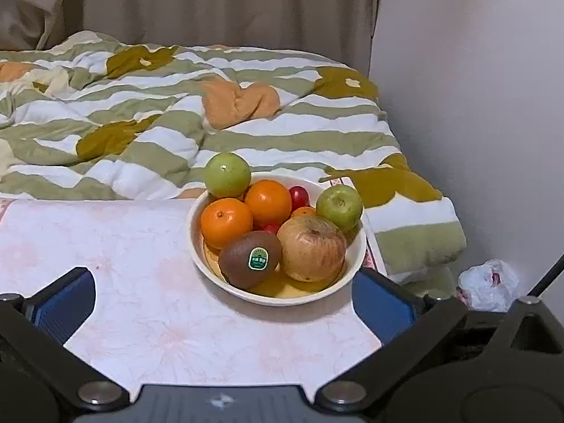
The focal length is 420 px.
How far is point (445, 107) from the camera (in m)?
0.982
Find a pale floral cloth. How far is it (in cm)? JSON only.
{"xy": [159, 276], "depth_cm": 44.0}
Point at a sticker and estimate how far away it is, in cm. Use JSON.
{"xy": [260, 259], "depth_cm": 37.9}
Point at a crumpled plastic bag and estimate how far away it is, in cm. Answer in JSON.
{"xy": [487, 276], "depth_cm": 73.2}
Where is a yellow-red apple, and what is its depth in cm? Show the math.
Pixel: (312, 248)
Edges: (309, 215), (316, 282)
Size in pixels = √((316 − 309)² + (282 − 215)²) = 67 px
True size ≈ 6.8 cm
Depth = focal length × true size ÷ size in pixels = 420 × 6.8 ÷ 67 = 42.6 cm
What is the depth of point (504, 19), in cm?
69.5
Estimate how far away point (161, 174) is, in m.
0.835
